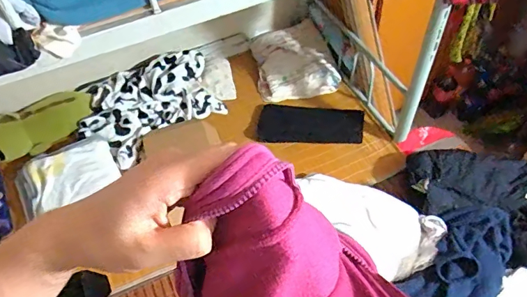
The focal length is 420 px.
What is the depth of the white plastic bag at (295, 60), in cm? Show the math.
Endpoints: (257, 87), (334, 60)
True size ≈ 36.7 cm
Size in the image = sqrt((334 - 257)^2 + (87 - 60)^2) = 82 px
Distance = focal length * true size / size in the image = 420 * 36.7 / 82 = 188.0 cm
